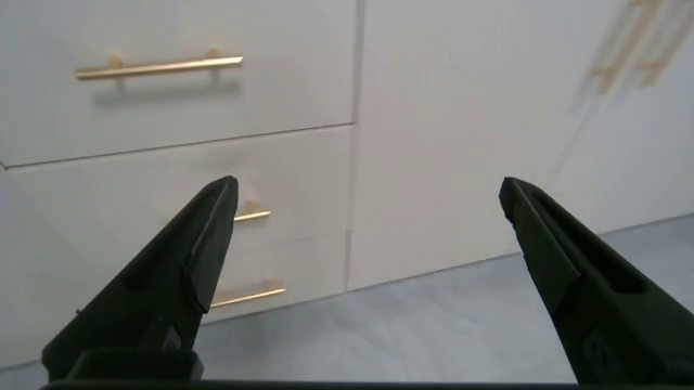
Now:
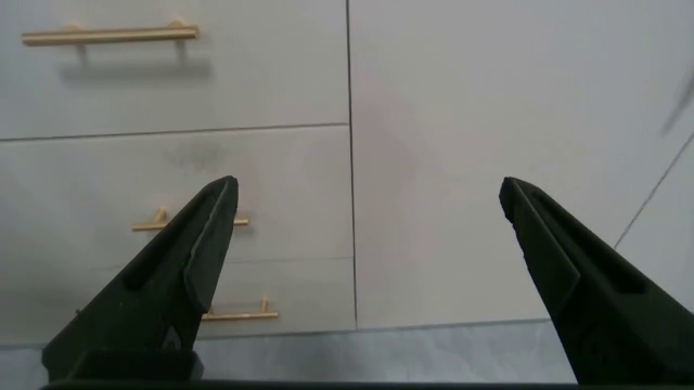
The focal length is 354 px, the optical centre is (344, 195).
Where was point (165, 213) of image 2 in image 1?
hidden
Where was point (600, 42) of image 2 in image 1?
[531, 79]
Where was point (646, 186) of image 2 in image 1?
[558, 166]
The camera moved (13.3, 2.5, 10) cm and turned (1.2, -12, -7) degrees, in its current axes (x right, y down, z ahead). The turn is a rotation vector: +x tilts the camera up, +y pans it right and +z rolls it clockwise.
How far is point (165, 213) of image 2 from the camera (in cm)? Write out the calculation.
In image 1: hidden, so can't triangulate
Depth by eye ~ 43.8 cm
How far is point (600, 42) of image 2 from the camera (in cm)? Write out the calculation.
In image 1: (531, 79)
Lens distortion: small
Corrected for the turn = (531, 79) rotated by (-1.2, 12, 7) degrees = (653, 102)
Parallax in y = 102 - 42 = 60 px
Pixels from centre = 102 - 195 = -93 px
Depth = (focal length * move down - pixels from centre * move ahead) / parallax = (354 * 2.5 - (-93) * 10) / 60 = (885 - (-930)) / 60 = 1815 / 60 = 30.2 cm
